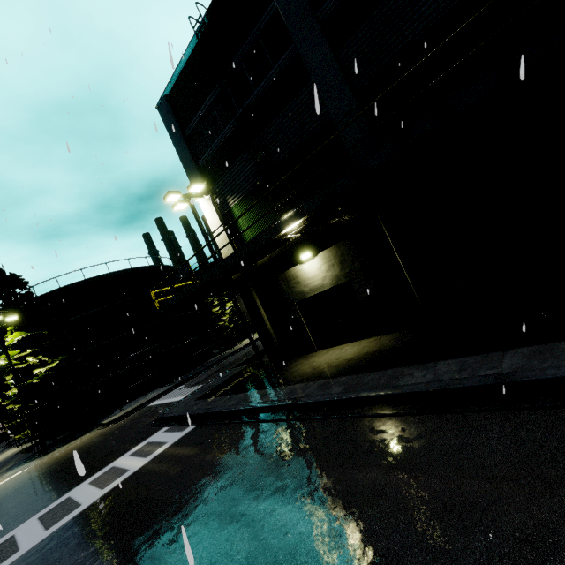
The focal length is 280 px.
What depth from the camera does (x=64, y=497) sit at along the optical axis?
9594mm

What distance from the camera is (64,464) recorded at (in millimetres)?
14312

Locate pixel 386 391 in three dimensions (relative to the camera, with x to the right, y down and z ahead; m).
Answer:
(2.28, 2.40, 6.21)

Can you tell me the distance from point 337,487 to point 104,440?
16.3 meters

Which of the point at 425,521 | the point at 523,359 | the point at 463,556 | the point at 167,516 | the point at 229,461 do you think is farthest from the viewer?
the point at 229,461

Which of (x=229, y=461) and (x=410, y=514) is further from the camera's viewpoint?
(x=229, y=461)

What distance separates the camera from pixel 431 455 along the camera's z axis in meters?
4.29

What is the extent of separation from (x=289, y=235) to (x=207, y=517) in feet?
27.0

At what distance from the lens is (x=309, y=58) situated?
9.66 meters

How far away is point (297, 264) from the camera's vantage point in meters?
12.2

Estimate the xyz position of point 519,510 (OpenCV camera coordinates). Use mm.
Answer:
(2522, 2428, 3006)

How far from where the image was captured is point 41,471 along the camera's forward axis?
1498cm

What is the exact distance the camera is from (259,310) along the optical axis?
46.0ft

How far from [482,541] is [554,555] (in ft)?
1.86

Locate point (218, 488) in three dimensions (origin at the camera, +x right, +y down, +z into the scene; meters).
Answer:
(-1.35, 4.35, 5.96)

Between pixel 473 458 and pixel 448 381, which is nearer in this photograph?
pixel 473 458

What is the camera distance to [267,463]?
19.9 ft

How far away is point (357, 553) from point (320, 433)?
9.88 feet

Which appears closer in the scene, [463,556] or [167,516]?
[463,556]

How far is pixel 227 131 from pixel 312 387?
452 inches

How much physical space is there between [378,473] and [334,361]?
575 centimetres

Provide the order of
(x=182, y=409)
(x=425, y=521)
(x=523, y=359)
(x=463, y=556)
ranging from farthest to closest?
(x=182, y=409) → (x=523, y=359) → (x=425, y=521) → (x=463, y=556)

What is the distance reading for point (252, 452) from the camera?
6855 mm
